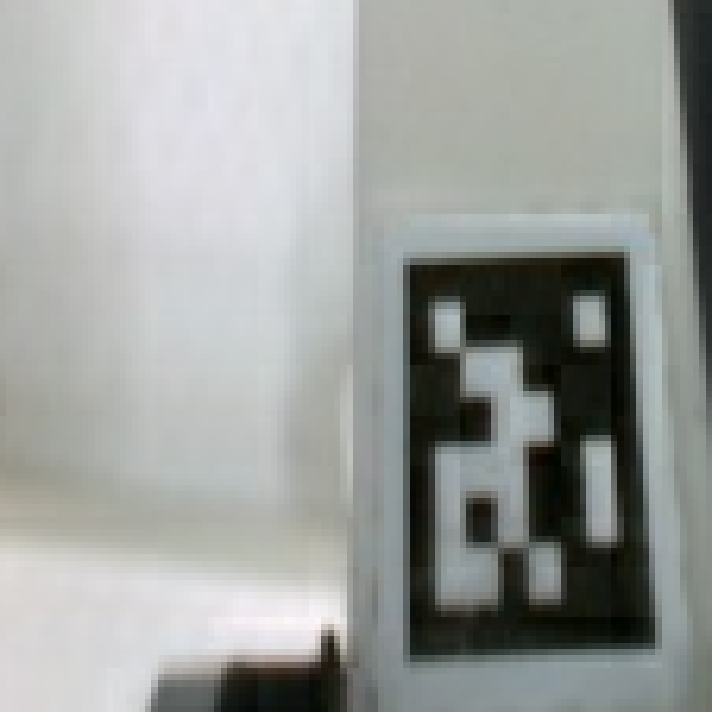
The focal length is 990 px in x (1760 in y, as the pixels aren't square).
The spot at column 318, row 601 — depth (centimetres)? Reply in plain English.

The camera is 24 centimetres from the spot at column 318, row 601.

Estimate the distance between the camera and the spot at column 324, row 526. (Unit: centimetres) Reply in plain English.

26 centimetres or so.

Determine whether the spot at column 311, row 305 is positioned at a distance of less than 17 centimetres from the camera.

No

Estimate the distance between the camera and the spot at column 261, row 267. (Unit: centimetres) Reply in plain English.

Roughly 25 centimetres.

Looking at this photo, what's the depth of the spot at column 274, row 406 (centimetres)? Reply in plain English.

I'd estimate 26 centimetres.

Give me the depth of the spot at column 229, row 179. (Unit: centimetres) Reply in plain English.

The camera is 25 centimetres from the spot at column 229, row 179.

